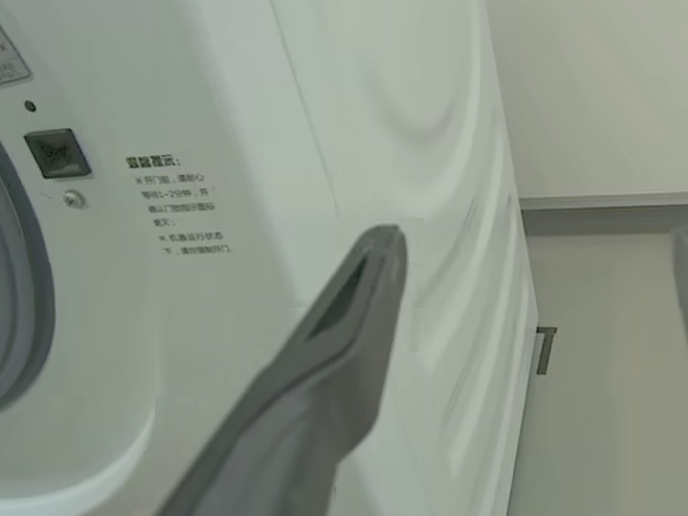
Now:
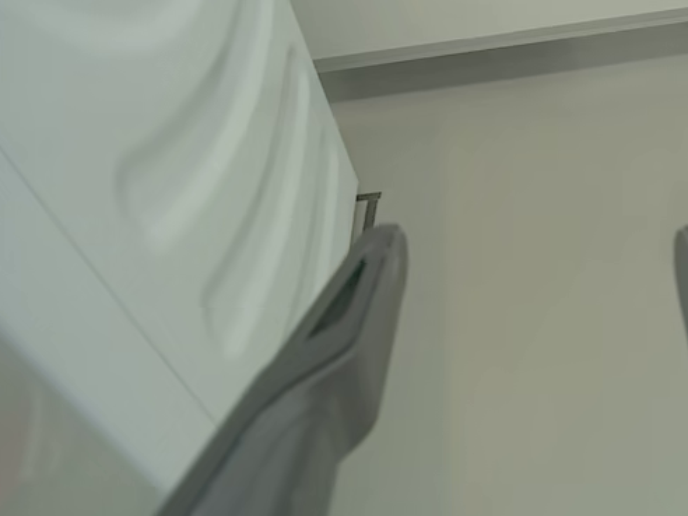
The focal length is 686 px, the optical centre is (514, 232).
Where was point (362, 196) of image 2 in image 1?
[541, 329]
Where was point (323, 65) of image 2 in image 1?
[526, 203]
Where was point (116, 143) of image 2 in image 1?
[414, 286]
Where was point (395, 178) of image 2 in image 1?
[573, 317]
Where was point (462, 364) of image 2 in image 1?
[627, 505]
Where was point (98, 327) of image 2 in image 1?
[389, 435]
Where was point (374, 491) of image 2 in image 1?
out of view
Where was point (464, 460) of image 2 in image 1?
out of view
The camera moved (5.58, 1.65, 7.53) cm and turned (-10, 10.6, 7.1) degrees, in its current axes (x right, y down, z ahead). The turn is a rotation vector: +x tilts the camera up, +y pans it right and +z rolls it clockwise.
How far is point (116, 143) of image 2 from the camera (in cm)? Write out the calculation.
In image 1: (414, 286)
Lens distortion: small
Corrected for the turn = (414, 286) rotated by (10, -10.6, -7.1) degrees = (280, 186)
Shift in x = 280 − 116 = 164 px
Pixels from centre = 280 − 514 = -234 px
Depth = (focal length × move right − pixels from centre × move ahead) / shift = (686 × 5.58 − (-234) × 7.53) / 164 = (3827.88 − (-1762.02)) / 164 = 5589.9 / 164 = 34.1 cm
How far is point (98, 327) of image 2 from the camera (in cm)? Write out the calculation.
In image 1: (389, 435)
Lens distortion: small
Corrected for the turn = (389, 435) rotated by (10, -10.6, -7.1) degrees = (279, 338)
Shift in x = 279 − 98 = 181 px
Pixels from centre = 279 − 514 = -235 px
Depth = (focal length × move right − pixels from centre × move ahead) / shift = (686 × 5.58 − (-235) × 7.53) / 181 = (3827.88 − (-1769.55)) / 181 = 5597.43 / 181 = 30.9 cm
